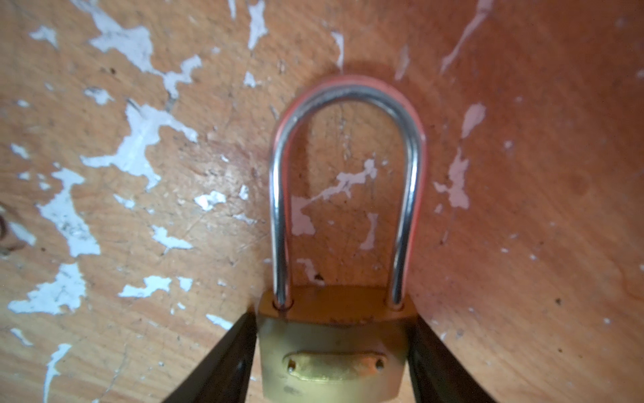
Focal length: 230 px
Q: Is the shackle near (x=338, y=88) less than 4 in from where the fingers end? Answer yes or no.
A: yes
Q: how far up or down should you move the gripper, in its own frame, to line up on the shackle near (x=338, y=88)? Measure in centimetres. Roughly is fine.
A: 8 cm up
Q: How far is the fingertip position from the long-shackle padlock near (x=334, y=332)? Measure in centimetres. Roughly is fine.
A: 2 cm
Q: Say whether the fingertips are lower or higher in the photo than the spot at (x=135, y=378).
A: higher
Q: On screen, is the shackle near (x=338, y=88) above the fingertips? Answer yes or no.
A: yes
